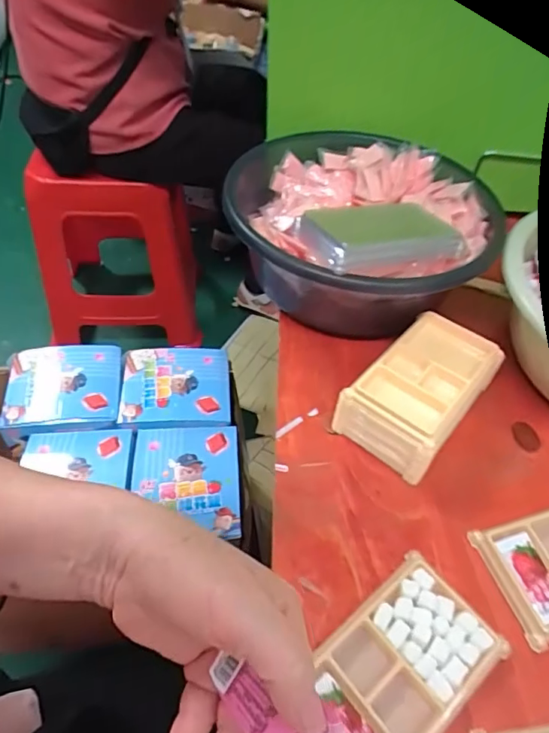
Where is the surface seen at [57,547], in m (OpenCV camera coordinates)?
(-0.106, 0.088, 0.242)

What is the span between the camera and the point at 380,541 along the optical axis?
362 millimetres

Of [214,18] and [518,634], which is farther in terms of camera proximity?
[214,18]

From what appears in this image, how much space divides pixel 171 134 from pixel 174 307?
45.9 centimetres

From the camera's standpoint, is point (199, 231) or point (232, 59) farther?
point (199, 231)

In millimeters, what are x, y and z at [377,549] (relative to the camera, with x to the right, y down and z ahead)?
(74, 132, 358)

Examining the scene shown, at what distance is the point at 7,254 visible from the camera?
4.699 ft

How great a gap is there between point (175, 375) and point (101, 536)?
56.2 cm

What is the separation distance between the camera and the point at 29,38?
0.850 m

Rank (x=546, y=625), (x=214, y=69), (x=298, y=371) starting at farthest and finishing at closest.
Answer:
(x=214, y=69) → (x=298, y=371) → (x=546, y=625)

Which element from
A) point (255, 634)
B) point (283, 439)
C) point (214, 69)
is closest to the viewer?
point (255, 634)

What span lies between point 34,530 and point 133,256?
1367 mm

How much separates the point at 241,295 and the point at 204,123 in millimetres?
514

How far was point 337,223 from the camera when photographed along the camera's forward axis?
46.7 centimetres

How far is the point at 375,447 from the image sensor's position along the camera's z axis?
40.5 centimetres

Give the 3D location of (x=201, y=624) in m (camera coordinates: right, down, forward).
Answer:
(-0.030, 0.106, 0.203)

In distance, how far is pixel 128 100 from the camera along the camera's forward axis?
2.925 feet

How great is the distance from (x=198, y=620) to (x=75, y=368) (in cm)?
63.8

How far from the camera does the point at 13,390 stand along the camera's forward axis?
2.485 feet

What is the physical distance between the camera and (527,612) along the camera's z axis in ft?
1.088

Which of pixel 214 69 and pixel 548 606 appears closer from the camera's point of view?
pixel 548 606

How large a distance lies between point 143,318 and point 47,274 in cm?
24.7

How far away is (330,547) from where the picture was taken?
360 millimetres
